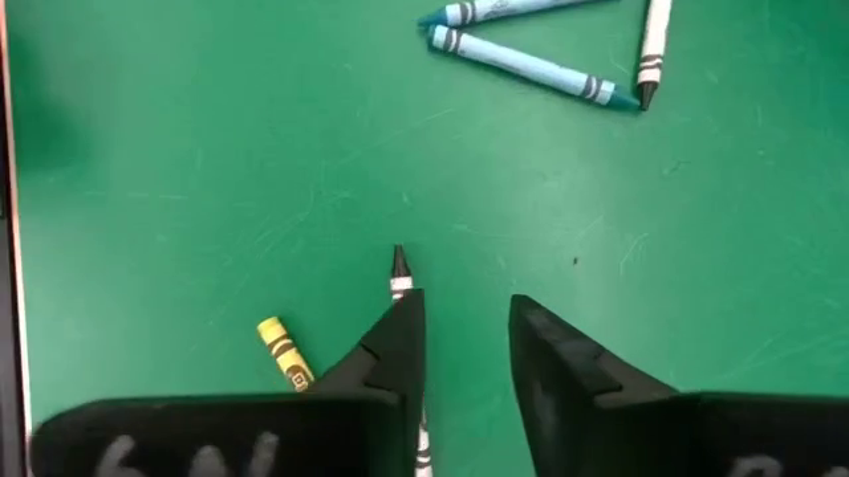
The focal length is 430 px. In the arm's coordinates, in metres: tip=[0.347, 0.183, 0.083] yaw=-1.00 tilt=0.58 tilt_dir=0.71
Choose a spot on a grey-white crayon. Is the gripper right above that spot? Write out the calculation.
Grey-white crayon: at (399, 273)
Spot straight below the gripper: (470, 319)
Error right in the picture ≈ -0.026 m
Error up in the picture ≈ 0.018 m
Picture right, in the arm's axes = (cos(yaw), sin(yaw)) = (cos(-1.00), sin(-1.00)) = (0.540, -0.841)
Picture up, in the arm's axes = (-sin(yaw), cos(yaw)) = (0.841, 0.540)
Move = error right × picture right + error up × picture up = -0.026 × (0.540, -0.841) + 0.018 × (0.841, 0.540) = (0.001, 0.032) m
New position = tip + move = (0.347, 0.183) + (0.001, 0.032) = (0.348, 0.215) m
Length of the move = √(0.001² + 0.032²) = 0.032 m
Lined up (within 0.02 m)? 0.032 ≥ 0.02, so no
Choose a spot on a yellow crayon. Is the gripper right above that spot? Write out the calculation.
Yellow crayon: at (281, 354)
Spot straight below the gripper: (470, 319)
Error right in the picture ≈ -0.072 m
Error up in the picture ≈ -0.013 m
Picture right, in the arm's axes = (cos(yaw), sin(yaw)) = (cos(-1.00), sin(-1.00)) = (0.540, -0.841)
Picture up, in the arm's axes = (-sin(yaw), cos(yaw)) = (0.841, 0.540)
Move = error right × picture right + error up × picture up = -0.072 × (0.540, -0.841) + (-0.013) × (0.841, 0.540) = (-0.050, 0.054) m
New position = tip + move = (0.347, 0.183) + (-0.050, 0.054) = (0.297, 0.237) m
Length of the move = √((-0.050)² + 0.054²) = 0.074 m
Lined up (within 0.02 m)? 0.074 ≥ 0.02, so no
